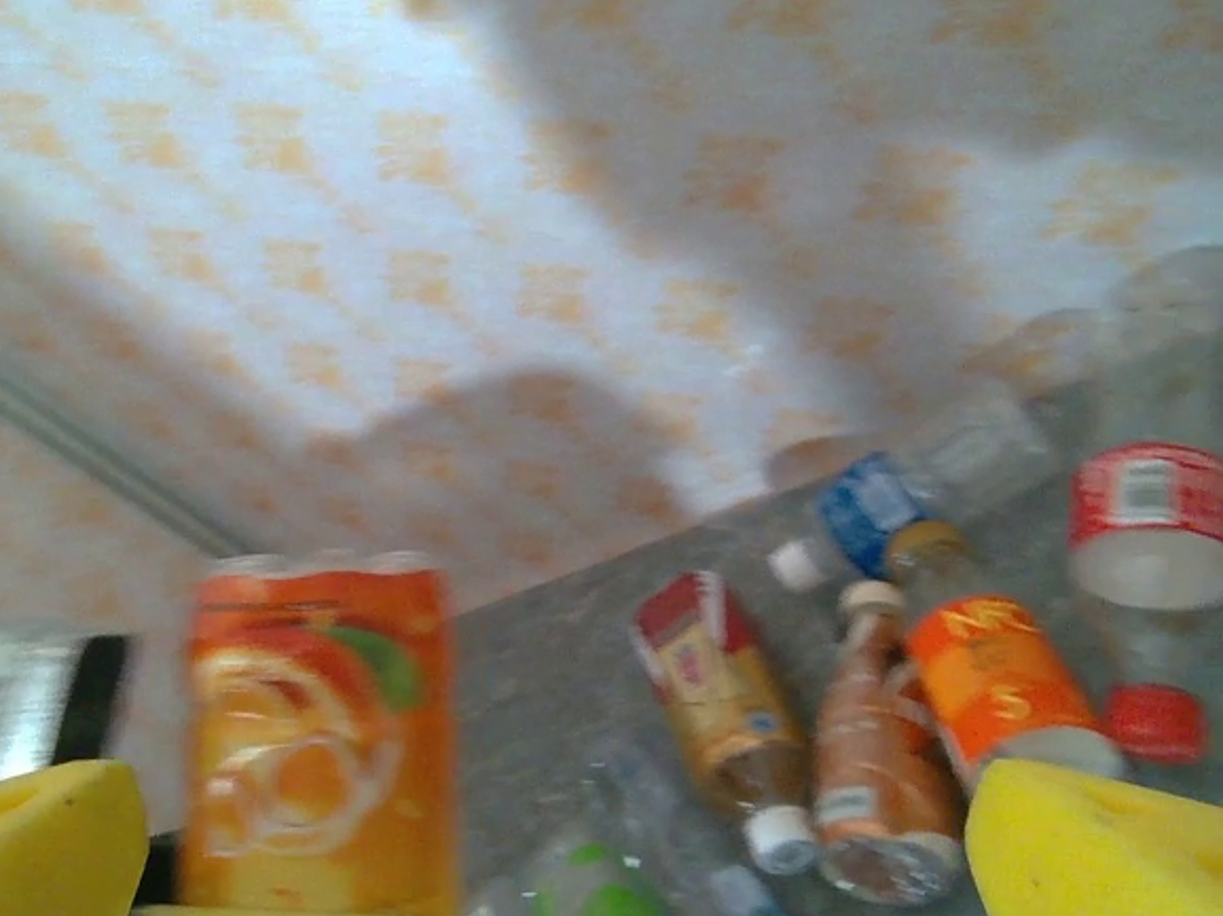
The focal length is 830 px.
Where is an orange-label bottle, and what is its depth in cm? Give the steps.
Location: (999, 684)
Edges: (932, 701), (1056, 654)
Size in the image = sqrt((1056 - 932)**2 + (701 - 654)**2) = 133 px
True size ~ 5.5 cm
Distance from the camera = focal length * true size / size in the image = 830 * 5.5 / 133 = 34.3 cm
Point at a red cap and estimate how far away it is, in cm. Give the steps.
Location: (1160, 726)
Edges: (1157, 686), (1157, 760)
Size in the image = 760 - 686 = 74 px
True size ~ 2.7 cm
Distance from the camera = focal length * true size / size in the image = 830 * 2.7 / 74 = 30.3 cm
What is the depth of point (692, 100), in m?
0.432
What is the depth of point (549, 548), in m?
0.754
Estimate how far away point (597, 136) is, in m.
0.460
